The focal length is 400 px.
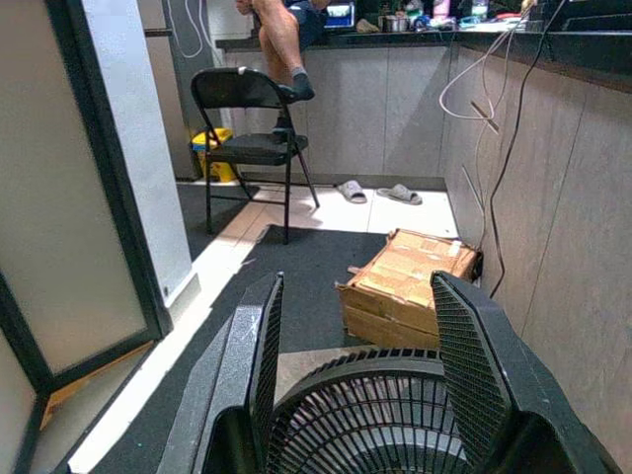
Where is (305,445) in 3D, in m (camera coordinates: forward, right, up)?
(0.357, -0.009, -0.190)

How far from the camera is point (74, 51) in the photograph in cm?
88.2

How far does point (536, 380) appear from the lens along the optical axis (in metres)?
0.070

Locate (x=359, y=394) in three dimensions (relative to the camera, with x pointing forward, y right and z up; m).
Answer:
(0.342, 0.038, -0.138)

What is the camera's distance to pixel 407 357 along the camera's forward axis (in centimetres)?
31.6

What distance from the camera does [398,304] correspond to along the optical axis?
1.052m

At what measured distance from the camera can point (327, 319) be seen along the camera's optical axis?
129.1 cm

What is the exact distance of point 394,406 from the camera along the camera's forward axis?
0.335m

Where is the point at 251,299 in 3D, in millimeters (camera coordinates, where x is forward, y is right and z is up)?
(89, -14, -15)

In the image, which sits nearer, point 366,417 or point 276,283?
point 276,283

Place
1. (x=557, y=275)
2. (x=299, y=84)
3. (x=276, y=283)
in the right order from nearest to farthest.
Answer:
(x=276, y=283) < (x=557, y=275) < (x=299, y=84)

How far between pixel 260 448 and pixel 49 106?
3.394 feet

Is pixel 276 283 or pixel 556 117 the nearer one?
pixel 276 283

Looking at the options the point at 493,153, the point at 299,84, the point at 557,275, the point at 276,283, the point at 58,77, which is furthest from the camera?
the point at 299,84

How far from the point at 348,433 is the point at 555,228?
56.4cm

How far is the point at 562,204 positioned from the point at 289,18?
53.44 inches

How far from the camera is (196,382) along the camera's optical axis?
0.071 metres

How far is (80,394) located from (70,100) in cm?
75.1

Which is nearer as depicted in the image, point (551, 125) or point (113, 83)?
point (551, 125)

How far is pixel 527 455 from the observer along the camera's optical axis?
6.9 cm

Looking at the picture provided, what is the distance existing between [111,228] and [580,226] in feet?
3.386

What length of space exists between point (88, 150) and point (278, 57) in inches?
38.06

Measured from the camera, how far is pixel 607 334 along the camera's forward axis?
0.521 meters
